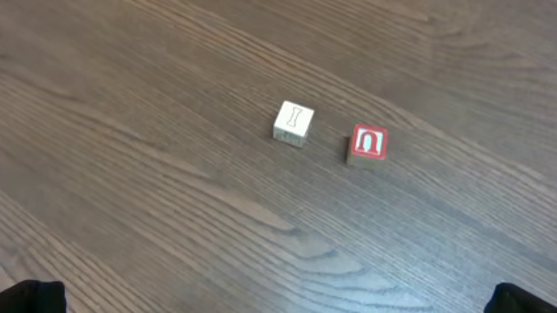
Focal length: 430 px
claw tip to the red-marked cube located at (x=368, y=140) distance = 31.3 centimeters.
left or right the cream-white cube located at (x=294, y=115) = Right.
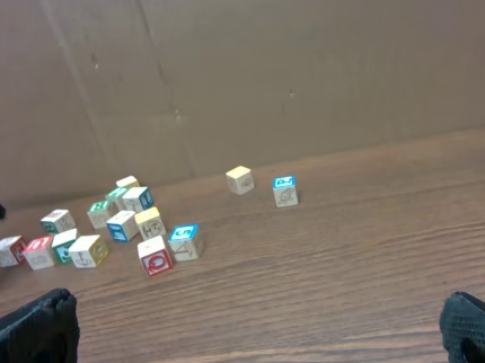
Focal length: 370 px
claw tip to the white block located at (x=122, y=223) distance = 43.6 centimeters.
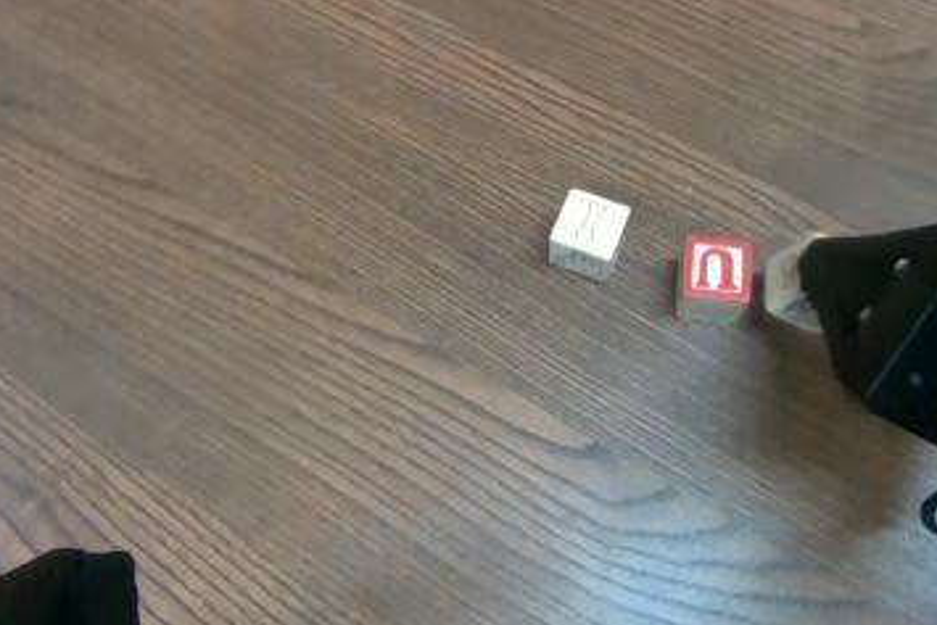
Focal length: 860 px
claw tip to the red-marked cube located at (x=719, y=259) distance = 31.2 centimeters.
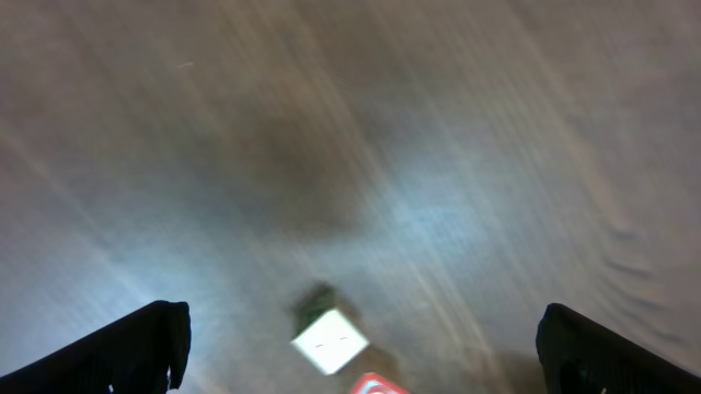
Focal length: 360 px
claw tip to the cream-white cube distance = 11.3 centimeters.
